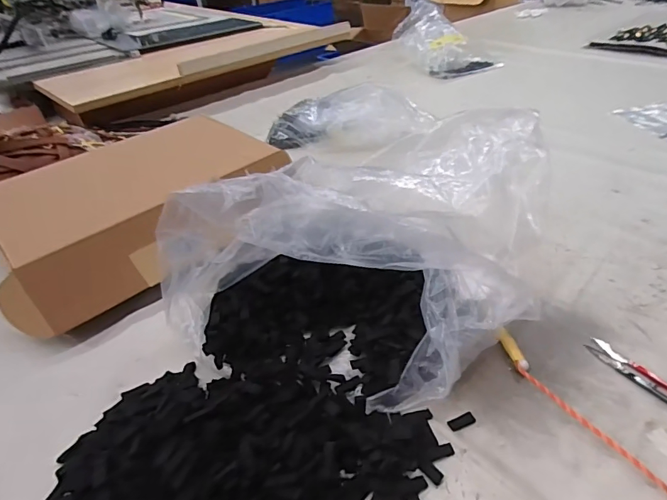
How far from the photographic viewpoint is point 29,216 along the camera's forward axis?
2.043ft

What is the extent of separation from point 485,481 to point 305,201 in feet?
0.912

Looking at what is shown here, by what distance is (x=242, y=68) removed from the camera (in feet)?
4.166

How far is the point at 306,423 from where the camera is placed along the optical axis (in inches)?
14.48

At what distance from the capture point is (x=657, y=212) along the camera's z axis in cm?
60.9

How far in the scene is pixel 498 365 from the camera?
1.408 feet

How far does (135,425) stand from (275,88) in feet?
3.546

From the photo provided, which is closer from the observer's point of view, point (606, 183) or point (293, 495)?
point (293, 495)

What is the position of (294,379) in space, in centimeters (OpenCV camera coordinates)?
(-3.5, 12.2, 41.7)

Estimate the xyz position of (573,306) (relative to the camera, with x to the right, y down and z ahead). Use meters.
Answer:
(0.277, 0.066, 0.477)

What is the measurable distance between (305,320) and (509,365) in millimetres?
218

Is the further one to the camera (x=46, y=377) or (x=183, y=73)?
(x=183, y=73)

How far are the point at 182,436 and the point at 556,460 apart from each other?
12.07 inches

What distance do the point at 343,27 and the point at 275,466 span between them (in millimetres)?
1319

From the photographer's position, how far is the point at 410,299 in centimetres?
47.3

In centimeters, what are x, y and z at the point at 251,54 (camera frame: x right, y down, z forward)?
(-23.0, -56.2, 128.3)

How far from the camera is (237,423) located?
14.39 inches

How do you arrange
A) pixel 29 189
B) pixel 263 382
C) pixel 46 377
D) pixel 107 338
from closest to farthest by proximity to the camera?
pixel 263 382, pixel 46 377, pixel 107 338, pixel 29 189

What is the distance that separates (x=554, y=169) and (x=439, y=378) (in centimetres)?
51.9

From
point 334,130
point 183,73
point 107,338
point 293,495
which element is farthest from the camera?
point 183,73

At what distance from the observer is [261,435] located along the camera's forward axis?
35.9cm

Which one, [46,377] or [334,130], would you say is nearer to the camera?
[46,377]

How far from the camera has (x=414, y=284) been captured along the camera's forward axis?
483mm
